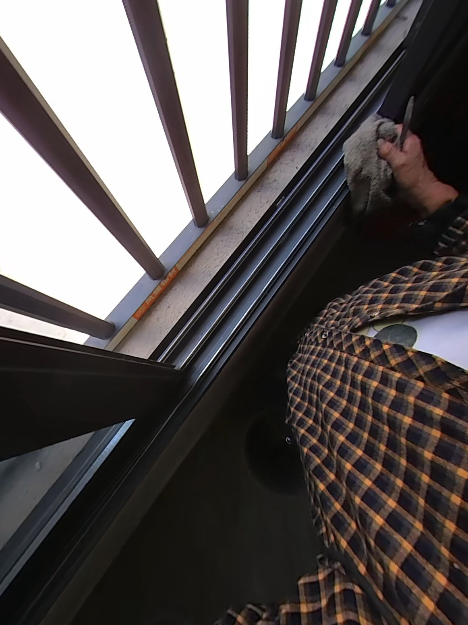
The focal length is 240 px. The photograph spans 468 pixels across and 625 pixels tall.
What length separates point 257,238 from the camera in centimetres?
42.8

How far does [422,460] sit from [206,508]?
125.4 cm

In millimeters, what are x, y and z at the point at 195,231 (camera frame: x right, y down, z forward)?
(-70, -148, 438)

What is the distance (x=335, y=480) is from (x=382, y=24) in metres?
1.028

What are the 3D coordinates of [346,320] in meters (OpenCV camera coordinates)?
(0.151, 0.011, 0.322)

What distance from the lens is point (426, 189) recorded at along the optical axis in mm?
397

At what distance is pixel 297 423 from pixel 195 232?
35.1cm

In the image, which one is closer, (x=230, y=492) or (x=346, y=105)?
(x=346, y=105)

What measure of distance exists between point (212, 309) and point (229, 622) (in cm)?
35.3

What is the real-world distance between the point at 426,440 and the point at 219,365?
26.7cm

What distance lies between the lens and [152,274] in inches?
15.74

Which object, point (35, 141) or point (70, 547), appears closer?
point (35, 141)

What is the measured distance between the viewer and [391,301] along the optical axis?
0.261 meters

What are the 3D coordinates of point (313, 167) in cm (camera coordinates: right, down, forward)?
(15.4, -28.1, 46.7)

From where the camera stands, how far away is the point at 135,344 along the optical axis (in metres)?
0.417

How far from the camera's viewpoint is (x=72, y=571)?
11.37 inches

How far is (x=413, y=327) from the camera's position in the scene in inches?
8.90

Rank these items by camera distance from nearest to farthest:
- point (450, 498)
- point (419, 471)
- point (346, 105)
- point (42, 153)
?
1. point (450, 498)
2. point (419, 471)
3. point (42, 153)
4. point (346, 105)

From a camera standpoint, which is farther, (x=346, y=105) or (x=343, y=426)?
(x=346, y=105)

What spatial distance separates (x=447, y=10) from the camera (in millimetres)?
317

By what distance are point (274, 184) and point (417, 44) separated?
0.875 feet

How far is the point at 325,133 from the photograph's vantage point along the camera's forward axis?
54.6 cm

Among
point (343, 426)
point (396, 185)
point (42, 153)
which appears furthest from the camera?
point (396, 185)
